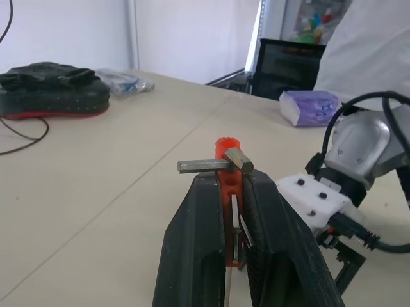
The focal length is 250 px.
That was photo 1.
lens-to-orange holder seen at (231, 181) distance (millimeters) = 87
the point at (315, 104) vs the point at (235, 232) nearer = point at (235, 232)
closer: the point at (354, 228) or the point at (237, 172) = point at (237, 172)
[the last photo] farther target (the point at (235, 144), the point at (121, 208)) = point at (121, 208)
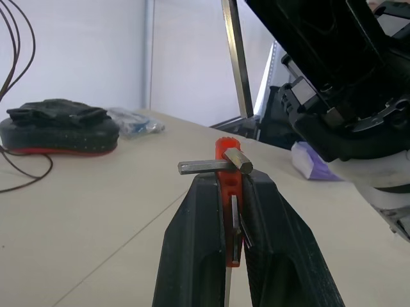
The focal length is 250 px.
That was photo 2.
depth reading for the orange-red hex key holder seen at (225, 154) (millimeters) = 90
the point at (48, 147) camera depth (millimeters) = 503
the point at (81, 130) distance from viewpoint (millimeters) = 512
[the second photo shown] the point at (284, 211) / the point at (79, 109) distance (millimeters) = 577
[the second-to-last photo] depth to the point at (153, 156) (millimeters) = 437
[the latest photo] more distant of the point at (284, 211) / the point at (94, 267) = point at (94, 267)
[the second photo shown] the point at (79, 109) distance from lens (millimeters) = 549
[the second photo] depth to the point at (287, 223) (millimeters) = 65
